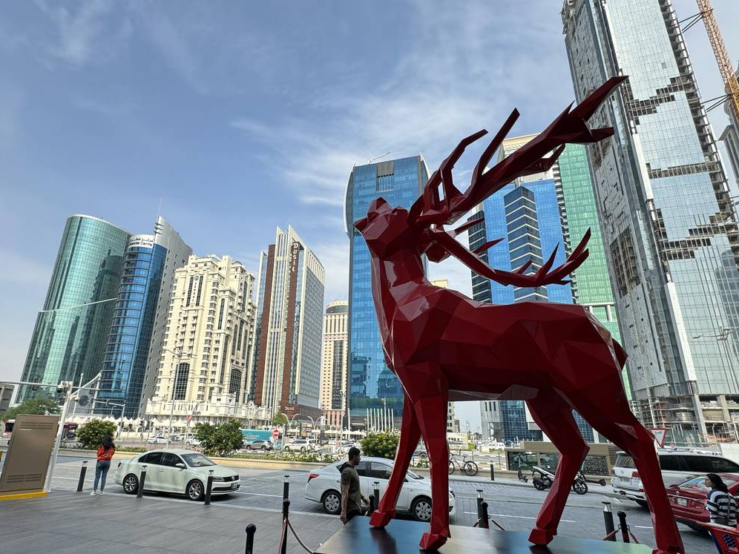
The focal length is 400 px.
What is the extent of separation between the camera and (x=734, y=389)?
51.6 meters

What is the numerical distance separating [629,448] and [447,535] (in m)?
2.08

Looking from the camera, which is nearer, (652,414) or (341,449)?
(341,449)

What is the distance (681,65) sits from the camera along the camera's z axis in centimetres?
6280

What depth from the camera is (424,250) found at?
5389 millimetres

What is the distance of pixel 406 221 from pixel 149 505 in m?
10.4

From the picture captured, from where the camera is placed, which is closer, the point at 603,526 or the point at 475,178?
the point at 475,178

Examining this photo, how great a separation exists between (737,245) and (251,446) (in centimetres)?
6694

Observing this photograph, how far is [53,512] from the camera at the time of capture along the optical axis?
865cm

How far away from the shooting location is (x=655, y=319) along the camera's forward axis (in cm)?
5562

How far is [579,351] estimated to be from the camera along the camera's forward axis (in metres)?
4.31

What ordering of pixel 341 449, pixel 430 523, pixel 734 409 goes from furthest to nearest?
pixel 734 409 > pixel 341 449 > pixel 430 523

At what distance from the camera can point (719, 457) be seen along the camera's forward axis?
44.9ft

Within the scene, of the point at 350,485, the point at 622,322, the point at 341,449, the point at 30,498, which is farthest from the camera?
the point at 622,322

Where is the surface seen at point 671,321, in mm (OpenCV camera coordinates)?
(38465, 5687, 54494)

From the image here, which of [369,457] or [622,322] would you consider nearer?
[369,457]

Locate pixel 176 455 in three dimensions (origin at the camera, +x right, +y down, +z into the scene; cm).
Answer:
(-598, 550, 1198)

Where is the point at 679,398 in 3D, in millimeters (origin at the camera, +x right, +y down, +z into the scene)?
(38522, 15227, 53437)

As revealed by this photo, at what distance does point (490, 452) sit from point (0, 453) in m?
61.4

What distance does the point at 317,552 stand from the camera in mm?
3839

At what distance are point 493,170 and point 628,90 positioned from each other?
74.9 metres

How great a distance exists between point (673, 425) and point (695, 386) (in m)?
5.86

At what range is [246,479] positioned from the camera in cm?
1691
